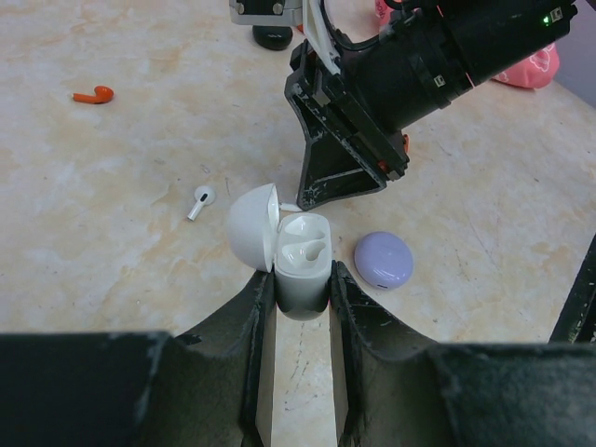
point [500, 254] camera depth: 354 mm.
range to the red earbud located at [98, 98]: 319 mm.
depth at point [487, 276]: 335 mm.
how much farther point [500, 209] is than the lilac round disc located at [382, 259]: 102 mm.
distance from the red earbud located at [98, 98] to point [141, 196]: 110 mm.
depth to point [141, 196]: 285 mm.
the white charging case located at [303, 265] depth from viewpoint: 123 mm.
